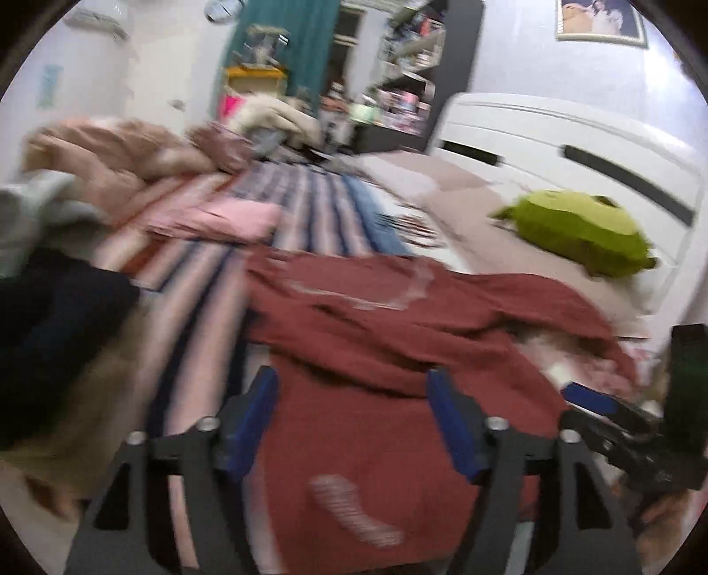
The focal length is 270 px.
Query: Tell me how far into the scene the bed near column 309, row 212 sits, measured from the camera. Tell me briefly.
Result: About 658 mm.
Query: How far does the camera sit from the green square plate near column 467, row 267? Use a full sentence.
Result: The camera can't see the green square plate from here.
